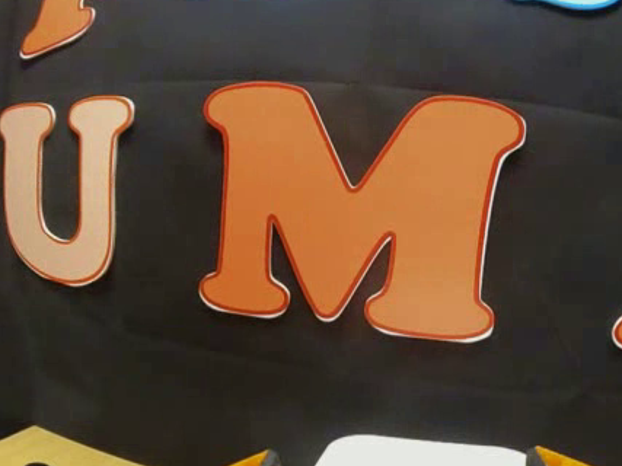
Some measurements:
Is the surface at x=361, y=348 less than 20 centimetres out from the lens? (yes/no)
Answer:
No.
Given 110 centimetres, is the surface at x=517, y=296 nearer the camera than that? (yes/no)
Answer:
Yes.
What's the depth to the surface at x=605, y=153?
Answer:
About 42.4 centimetres.
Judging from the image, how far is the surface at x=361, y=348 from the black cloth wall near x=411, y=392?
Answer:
About 8.7 centimetres.
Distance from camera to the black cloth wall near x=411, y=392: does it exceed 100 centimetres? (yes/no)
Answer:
No.
